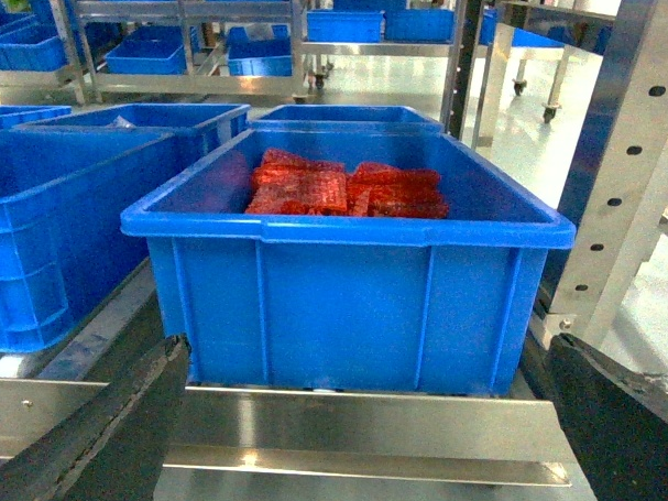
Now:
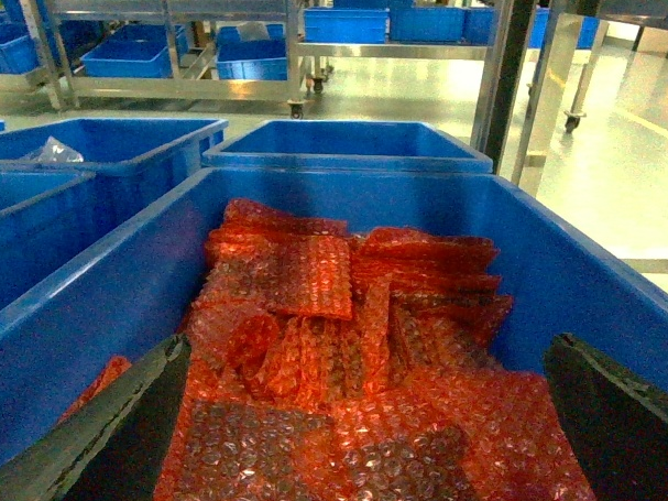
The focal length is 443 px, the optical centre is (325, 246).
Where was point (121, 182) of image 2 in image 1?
[188, 140]
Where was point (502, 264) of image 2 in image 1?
[444, 187]
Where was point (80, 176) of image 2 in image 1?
[164, 135]
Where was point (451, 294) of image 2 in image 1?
[410, 203]
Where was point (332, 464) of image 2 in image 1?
hidden
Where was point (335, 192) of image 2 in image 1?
[336, 145]
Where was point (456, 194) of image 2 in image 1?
[418, 147]
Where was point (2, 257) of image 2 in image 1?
[135, 175]
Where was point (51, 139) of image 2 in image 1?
[119, 117]
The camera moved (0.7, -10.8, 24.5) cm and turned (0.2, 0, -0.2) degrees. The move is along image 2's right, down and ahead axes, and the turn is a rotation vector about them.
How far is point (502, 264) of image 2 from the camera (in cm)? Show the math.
Match in image 1: (444, 187)
Lens distortion: small
Without the rotation = (444, 187) rotated by (-0.2, 0, 0.2) degrees = (444, 189)
Disparity in y = 189 - 264 = -75 px
Pixels from centre = 189 - 246 = -57 px
Depth = (focal length * move down - pixels from centre * move ahead) / disparity = (443 * (-10.8) - (-57) * 24.5) / (-75) = (-4784.4 - (-1396.5)) / (-75) = -3387.9 / (-75) = 45.2 cm
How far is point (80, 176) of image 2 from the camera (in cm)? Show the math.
Match in image 1: (164, 135)
Lens distortion: small
Without the rotation = (164, 135) rotated by (-0.2, 0, 0.2) degrees = (165, 136)
Disparity in x = 165 - 80 = 85 px
Pixels from centre = 165 - 325 = -160 px
Depth = (focal length * move right - pixels from centre * move ahead) / disparity = (443 * 0.7 - (-160) * 24.5) / 85 = (310.1 - (-3920)) / 85 = 4230.1 / 85 = 49.8 cm
